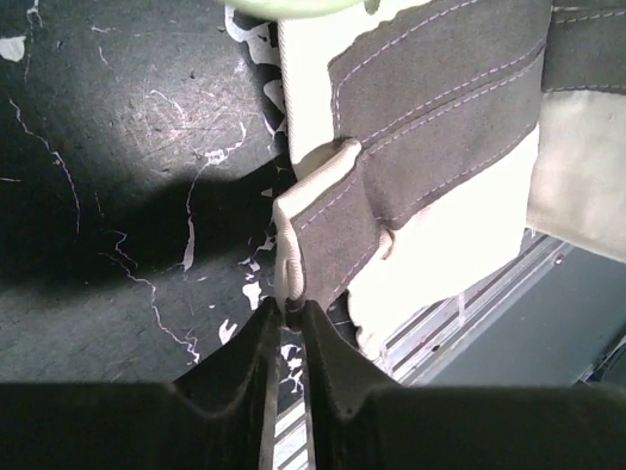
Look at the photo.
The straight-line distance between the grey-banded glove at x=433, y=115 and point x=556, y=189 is 4.0 inches.
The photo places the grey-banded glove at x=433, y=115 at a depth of 6.9 inches.
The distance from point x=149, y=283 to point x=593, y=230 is 8.1 inches.
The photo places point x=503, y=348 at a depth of 16.0 inches.
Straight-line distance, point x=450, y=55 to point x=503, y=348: 12.3 inches.
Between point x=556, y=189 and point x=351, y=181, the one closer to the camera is point x=351, y=181.
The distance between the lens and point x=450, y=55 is 6.6 inches.
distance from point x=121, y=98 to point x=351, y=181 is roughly 3.0 inches
